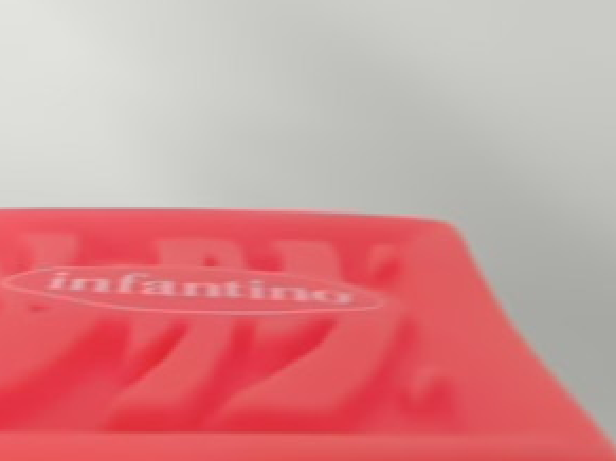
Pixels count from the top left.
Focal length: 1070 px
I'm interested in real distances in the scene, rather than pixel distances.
Going straight from the spot at pixel (x=481, y=83) to the spot at pixel (x=367, y=149) covers 0.027m.
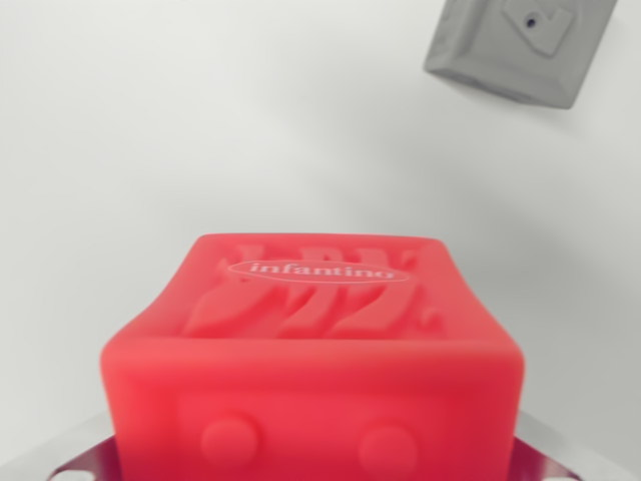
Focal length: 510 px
Going straight from the spot at pixel (x=309, y=79) to the spot at pixel (x=554, y=89) covers 0.111m.
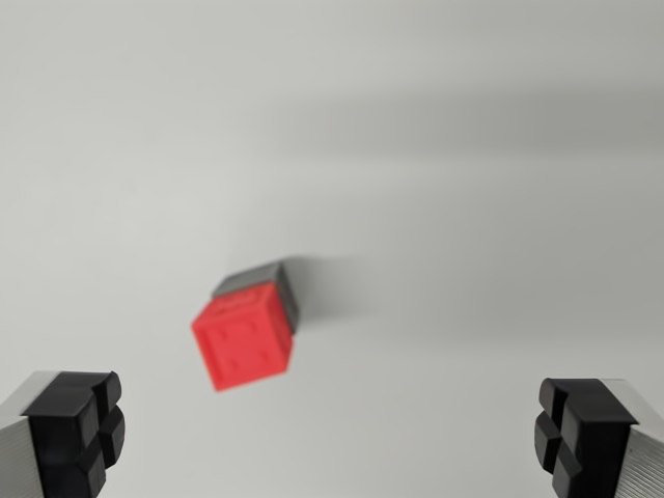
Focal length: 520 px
Going straight from the spot at pixel (x=340, y=126) to the spot at pixel (x=22, y=205) covers 0.279m.
